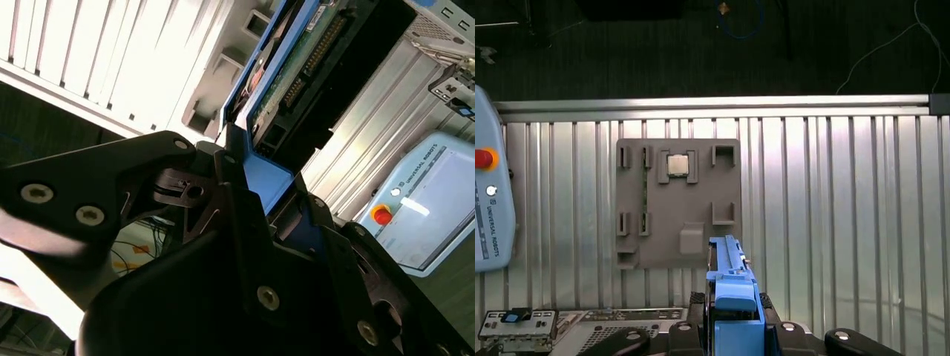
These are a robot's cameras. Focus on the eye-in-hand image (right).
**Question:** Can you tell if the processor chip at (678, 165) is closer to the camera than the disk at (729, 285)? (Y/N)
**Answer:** N

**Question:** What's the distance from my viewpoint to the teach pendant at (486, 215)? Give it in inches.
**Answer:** 17.8 inches

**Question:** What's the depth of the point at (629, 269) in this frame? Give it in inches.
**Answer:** 19.4 inches

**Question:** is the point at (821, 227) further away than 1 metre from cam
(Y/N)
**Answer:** N

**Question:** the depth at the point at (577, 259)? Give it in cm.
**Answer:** 49.1 centimetres

